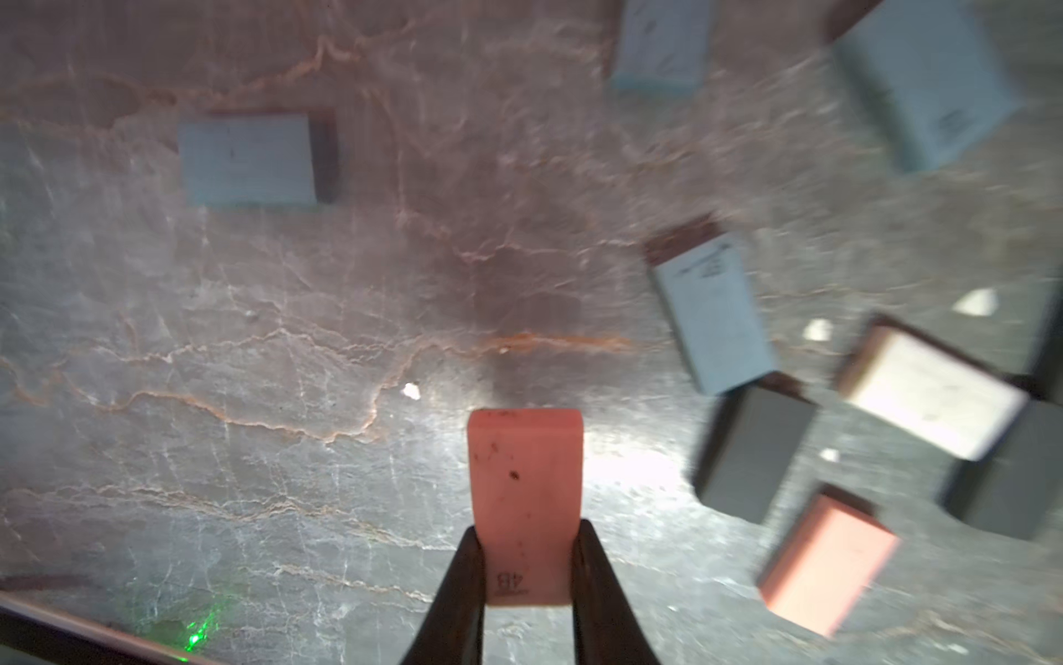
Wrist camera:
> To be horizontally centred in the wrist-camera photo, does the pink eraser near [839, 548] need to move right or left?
left
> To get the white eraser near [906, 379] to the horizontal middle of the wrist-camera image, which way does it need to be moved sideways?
left
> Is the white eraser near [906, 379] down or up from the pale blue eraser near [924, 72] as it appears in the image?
down
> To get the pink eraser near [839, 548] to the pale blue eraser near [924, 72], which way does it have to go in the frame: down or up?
up
